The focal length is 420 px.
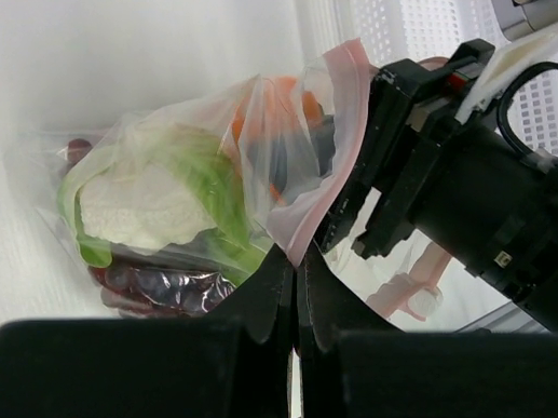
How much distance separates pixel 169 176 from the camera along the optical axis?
27.3 cm

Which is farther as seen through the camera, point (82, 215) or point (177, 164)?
point (82, 215)

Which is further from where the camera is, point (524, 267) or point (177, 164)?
point (177, 164)

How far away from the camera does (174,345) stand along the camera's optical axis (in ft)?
0.111

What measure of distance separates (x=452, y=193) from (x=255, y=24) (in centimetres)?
31.3

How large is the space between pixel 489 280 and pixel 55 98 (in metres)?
0.330

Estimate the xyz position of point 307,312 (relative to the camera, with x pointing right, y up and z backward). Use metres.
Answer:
(0.006, -0.021, -0.085)

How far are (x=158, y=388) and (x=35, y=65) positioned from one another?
1.205ft

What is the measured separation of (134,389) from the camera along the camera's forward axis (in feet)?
0.105

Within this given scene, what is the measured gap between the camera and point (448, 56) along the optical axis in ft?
1.761

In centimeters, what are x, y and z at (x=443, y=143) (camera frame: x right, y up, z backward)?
(6.2, 2.5, -15.5)

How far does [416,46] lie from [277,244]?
47.0cm

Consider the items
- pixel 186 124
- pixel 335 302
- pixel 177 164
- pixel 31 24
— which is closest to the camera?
pixel 335 302

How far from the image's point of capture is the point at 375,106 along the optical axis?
6.42 inches

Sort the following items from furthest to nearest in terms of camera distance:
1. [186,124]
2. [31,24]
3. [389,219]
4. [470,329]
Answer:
[470,329] > [31,24] > [186,124] > [389,219]

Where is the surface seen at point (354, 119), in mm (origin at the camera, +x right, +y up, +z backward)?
(29, 35, -161)

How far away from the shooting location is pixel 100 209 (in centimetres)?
29.2

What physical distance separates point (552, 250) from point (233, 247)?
0.627 feet

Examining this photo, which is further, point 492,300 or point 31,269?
point 492,300

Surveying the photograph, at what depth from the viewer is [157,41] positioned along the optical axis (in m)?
0.369

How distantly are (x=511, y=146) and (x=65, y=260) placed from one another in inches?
12.57

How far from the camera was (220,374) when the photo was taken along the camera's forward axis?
33 millimetres

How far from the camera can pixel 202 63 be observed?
38.8 cm
